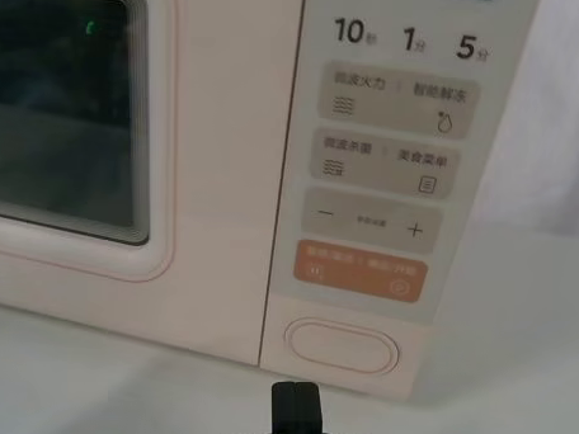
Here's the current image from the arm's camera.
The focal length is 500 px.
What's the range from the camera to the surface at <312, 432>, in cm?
14.5 centimetres.
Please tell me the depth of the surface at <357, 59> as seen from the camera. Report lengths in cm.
18.7 centimetres.
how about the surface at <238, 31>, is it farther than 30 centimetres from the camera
No.
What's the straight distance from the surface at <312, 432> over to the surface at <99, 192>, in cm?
16.0 centimetres.
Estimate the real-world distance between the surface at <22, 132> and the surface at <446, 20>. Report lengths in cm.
19.6 centimetres.
